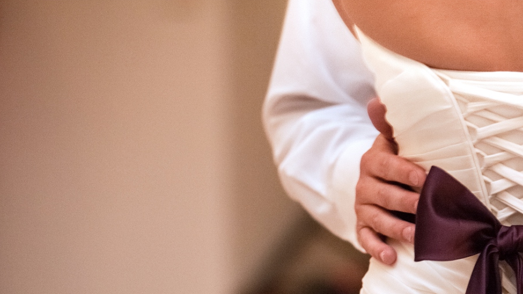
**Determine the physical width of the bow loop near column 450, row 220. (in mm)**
approx. 80 mm

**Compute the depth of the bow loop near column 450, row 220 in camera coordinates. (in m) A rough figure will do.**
approx. 0.78 m

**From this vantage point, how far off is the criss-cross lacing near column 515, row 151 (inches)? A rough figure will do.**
approx. 32 in

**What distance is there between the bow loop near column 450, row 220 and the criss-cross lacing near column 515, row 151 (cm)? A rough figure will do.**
approx. 9 cm

